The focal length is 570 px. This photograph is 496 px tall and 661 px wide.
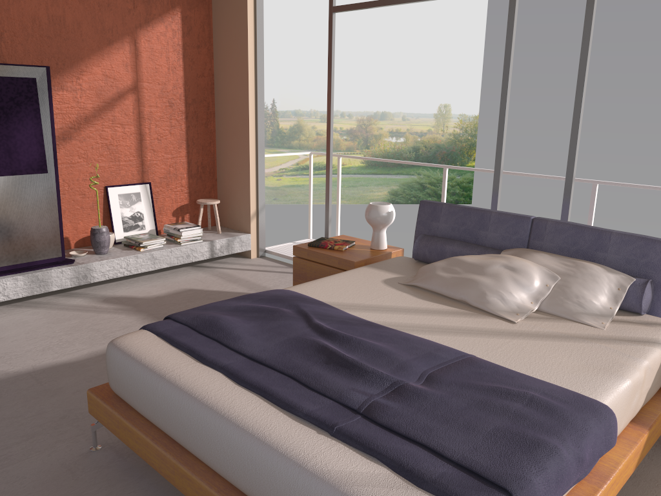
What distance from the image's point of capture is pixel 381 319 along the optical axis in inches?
113

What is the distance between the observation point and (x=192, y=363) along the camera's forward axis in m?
2.34

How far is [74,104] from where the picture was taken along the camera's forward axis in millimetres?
5047

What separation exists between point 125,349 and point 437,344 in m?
1.37

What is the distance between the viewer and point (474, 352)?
8.17 ft

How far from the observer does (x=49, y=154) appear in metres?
4.56

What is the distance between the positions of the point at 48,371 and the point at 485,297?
2.61m

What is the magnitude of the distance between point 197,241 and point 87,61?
188 cm

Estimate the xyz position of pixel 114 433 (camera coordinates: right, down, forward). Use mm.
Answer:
(-939, 805, 2491)

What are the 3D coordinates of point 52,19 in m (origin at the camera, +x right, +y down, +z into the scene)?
(-2.33, -1.91, 4.80)

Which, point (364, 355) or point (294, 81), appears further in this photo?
point (294, 81)

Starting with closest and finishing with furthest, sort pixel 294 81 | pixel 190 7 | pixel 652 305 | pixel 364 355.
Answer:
pixel 364 355 < pixel 652 305 < pixel 190 7 < pixel 294 81

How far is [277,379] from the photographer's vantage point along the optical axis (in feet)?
7.18

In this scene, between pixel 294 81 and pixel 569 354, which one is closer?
pixel 569 354

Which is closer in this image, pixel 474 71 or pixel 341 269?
pixel 341 269

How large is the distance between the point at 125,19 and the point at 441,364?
14.8ft

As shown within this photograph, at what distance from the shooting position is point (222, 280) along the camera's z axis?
17.4ft

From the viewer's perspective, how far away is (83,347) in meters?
3.82

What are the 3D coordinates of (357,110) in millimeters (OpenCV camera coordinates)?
(1053, -5390, 22495)

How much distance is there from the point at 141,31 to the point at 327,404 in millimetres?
4583

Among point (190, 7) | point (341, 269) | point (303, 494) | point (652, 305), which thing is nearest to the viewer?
point (303, 494)

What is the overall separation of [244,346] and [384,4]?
3256 millimetres

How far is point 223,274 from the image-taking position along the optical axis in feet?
18.1
